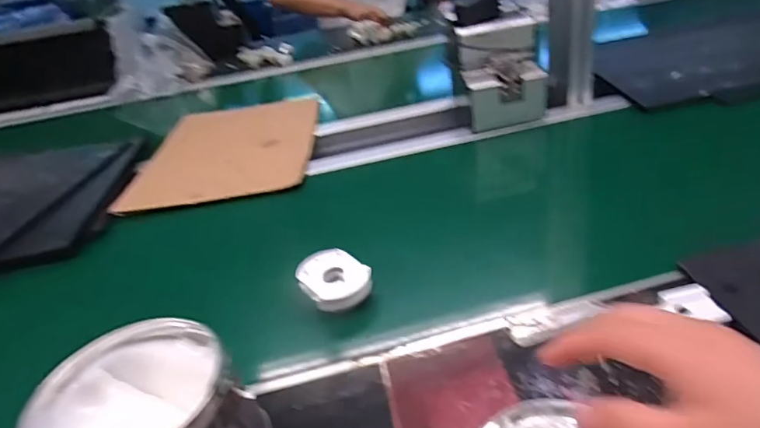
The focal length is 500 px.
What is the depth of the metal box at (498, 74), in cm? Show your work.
Opposite edges: (491, 20), (513, 125)
True size ≈ 17.1 cm
Size in pixels = sqrt((513 - 491)^2 + (125 - 20)^2) = 107 px
Depth = focal length * true size / size in pixels = 500 * 17.1 / 107 = 79.9 cm
